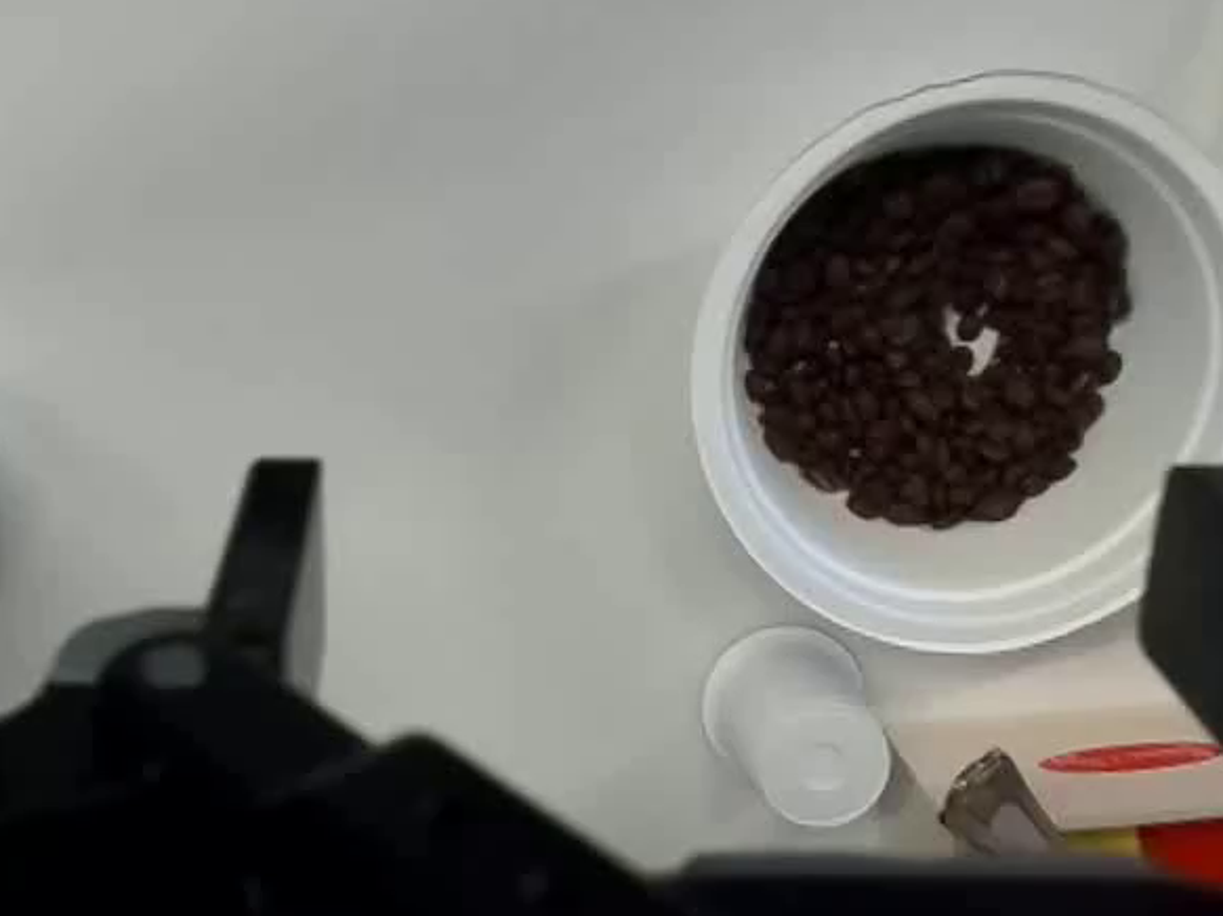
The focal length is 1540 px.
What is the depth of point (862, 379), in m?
0.441
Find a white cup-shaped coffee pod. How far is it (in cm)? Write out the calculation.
Pixel: (789, 721)
Endpoints: (730, 647), (874, 797)
Span in pixels = sqrt((874 - 730)^2 + (797 - 647)^2) = 208 px
Actual span: about 6.2 cm
Distance = focal length * actual span / span in pixels = 1540 * 6.2 / 208 = 45.9 cm
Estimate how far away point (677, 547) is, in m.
0.462
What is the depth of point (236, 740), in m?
0.105
